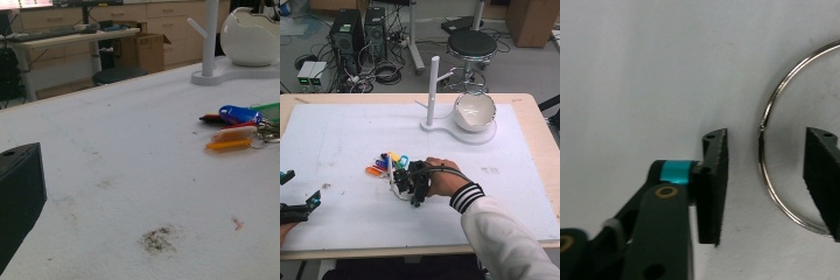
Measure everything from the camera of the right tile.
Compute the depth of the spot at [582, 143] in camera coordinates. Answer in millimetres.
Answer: 124 millimetres
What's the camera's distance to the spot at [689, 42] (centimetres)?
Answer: 10.5 centimetres
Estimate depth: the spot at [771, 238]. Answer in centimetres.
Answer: 11.8 centimetres
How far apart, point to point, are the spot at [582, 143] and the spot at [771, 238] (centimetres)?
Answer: 9.8 centimetres
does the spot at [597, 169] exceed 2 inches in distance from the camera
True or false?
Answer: true
